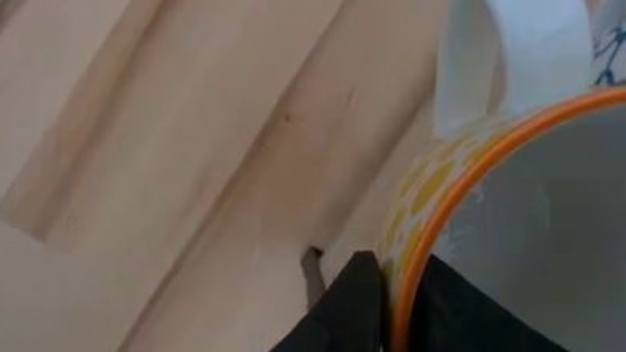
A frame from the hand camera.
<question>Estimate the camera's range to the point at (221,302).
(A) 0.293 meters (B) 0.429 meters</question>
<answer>(A) 0.293 meters</answer>
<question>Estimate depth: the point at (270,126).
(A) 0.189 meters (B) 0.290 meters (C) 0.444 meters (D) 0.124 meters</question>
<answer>(B) 0.290 meters</answer>
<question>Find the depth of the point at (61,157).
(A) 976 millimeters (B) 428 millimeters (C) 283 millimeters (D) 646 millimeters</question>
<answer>(C) 283 millimeters</answer>
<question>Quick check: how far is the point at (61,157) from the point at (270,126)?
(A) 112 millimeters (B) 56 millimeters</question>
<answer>(A) 112 millimeters</answer>
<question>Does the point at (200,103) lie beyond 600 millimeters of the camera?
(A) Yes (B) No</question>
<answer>(B) No</answer>
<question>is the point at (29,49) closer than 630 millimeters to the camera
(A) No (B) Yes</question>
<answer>(B) Yes</answer>
